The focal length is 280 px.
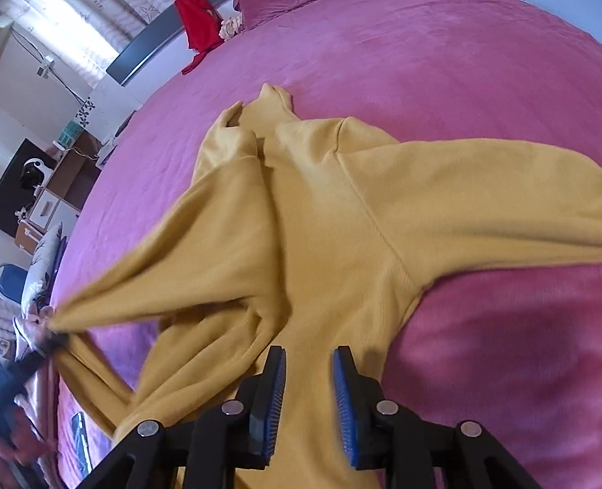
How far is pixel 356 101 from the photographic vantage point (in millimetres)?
242

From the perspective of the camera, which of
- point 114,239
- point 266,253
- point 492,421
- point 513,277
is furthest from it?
point 114,239

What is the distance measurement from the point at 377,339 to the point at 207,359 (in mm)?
104

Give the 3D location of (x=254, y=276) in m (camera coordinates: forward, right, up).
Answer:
(0.162, -0.028, -0.019)

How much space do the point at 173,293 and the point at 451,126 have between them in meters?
0.233

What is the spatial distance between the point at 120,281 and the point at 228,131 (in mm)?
177

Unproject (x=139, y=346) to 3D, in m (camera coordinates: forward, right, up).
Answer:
(0.211, -0.148, -0.088)

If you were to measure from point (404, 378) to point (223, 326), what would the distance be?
0.114 m

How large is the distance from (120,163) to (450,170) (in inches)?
29.72

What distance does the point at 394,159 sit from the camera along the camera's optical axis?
6.13 inches

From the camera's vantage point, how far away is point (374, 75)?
254 millimetres

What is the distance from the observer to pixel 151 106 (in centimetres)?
86.3

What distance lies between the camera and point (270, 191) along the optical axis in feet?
0.678

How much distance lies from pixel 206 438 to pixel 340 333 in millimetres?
91

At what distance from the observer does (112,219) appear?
16.28 inches

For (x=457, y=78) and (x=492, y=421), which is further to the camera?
(x=457, y=78)

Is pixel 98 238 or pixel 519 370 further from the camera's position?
pixel 98 238

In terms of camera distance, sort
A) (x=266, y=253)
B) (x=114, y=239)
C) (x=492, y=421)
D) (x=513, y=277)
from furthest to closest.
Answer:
1. (x=114, y=239)
2. (x=266, y=253)
3. (x=513, y=277)
4. (x=492, y=421)

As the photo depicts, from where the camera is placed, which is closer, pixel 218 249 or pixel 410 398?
pixel 410 398

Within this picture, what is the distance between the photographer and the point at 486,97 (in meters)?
0.173

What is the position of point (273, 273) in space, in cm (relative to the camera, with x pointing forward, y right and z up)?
(16.6, -1.6, -1.7)

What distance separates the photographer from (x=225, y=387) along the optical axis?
14.7 cm

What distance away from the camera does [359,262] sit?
0.150 meters
